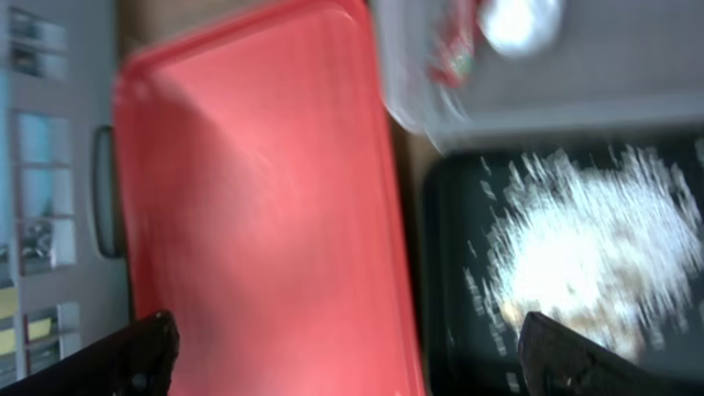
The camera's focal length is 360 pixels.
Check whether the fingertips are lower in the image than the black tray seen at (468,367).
No.
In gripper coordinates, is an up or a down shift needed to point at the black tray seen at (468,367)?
It's down.
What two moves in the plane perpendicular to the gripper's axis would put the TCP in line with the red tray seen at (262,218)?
You'd move 8.3 cm left and 8.7 cm down.
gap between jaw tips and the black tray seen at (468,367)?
About 22.5 cm straight-line.
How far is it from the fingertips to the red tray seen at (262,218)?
Close to 25.7 cm.
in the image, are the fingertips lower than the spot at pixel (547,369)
No.
